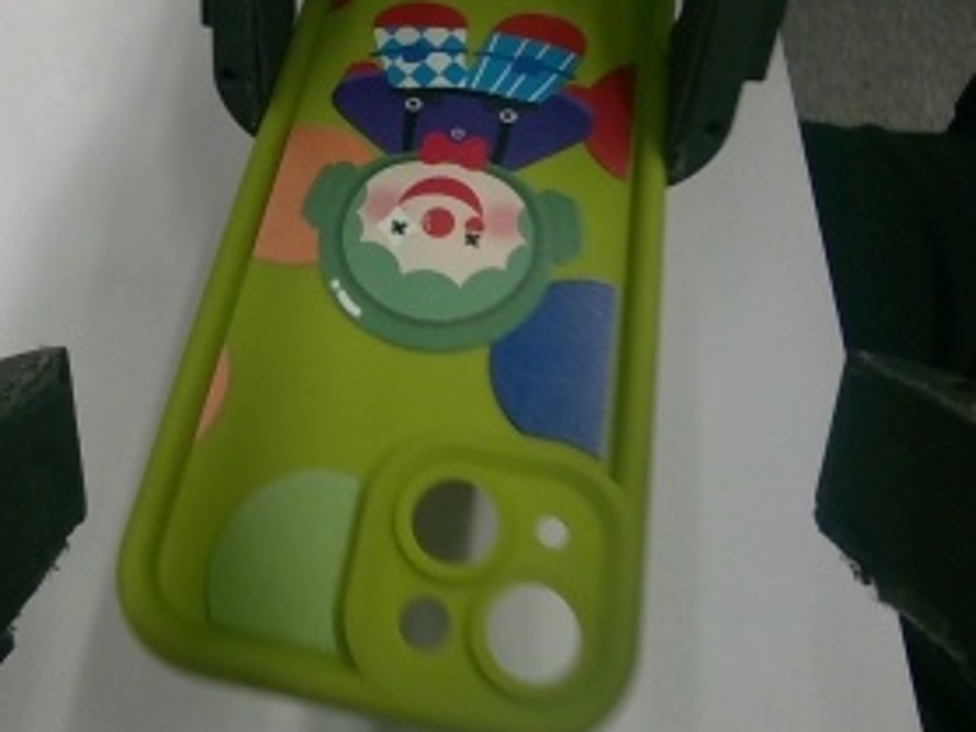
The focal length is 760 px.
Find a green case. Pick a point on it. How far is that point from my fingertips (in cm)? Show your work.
Where the fingertips would meet: pixel (450, 369), depth ≈ 11.2 cm
Green case: pixel (383, 558), depth ≈ 10.7 cm
Ahead = object depth − fingertip depth = 10.7 − 11.2 = -0.5 cm
Right of the fingertips ≈ -1.0 cm
Down from the fingertips ≈ 2.7 cm
Distance = √(ahead² + right² + down²) = √((-0.5)² + (-1.0)² + 2.7²) = 2.9 cm
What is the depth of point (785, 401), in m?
0.19
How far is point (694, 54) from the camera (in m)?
0.12
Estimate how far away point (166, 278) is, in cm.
20.2
